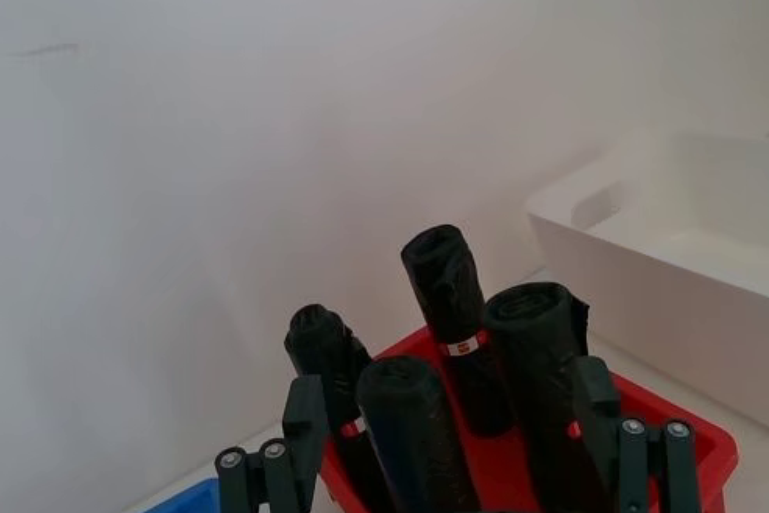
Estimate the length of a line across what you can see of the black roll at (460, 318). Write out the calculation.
True span ~ 15.7 cm
Edge pixels: (426, 231), (505, 430)
Apparent span = sqrt((505 - 426)**2 + (430 - 231)**2) = 214 px
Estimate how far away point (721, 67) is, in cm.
74.3
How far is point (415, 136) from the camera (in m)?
0.562
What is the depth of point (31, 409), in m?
0.445
